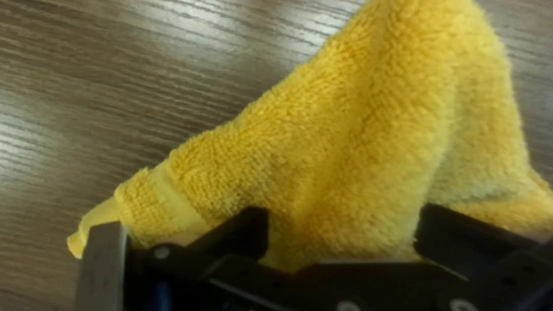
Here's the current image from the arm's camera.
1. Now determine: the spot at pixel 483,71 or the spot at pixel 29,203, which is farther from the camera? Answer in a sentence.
That would be the spot at pixel 29,203.
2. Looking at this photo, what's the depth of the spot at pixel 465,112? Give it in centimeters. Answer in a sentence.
It's 11.8 cm away.
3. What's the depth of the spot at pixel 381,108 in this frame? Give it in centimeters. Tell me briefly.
Roughly 11.4 cm from the viewpoint.
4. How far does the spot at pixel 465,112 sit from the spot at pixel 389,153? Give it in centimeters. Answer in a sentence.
They're about 3.4 cm apart.
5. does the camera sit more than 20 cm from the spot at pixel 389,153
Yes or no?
no
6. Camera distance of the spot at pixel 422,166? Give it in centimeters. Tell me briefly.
About 11.5 cm from the camera.
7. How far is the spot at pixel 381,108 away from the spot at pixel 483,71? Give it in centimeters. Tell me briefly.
Around 3.9 cm, point to point.
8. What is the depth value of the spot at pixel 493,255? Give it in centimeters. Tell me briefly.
Depth: 10.0 cm.
